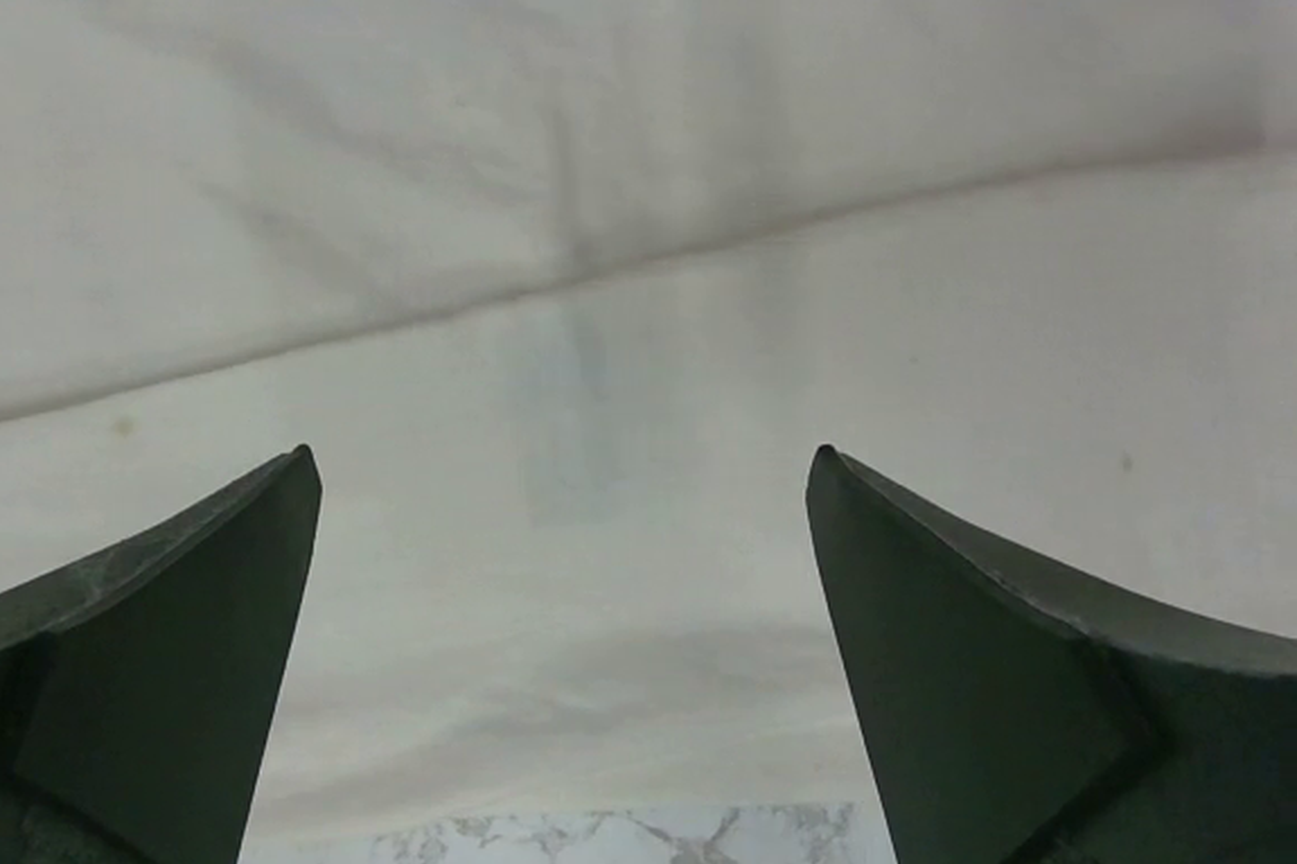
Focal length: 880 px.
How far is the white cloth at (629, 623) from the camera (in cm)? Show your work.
Real span ≈ 15.6 cm
Opposite edges: (550, 298), (673, 800)
Span in pixels = √((673 - 550)² + (800 - 298)²) = 517 px
Distance = focal length × real span / span in pixels = 880 × 15.6 / 517 = 26.6 cm
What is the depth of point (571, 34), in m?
0.24
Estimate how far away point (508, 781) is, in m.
0.27
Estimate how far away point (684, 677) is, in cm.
25.9
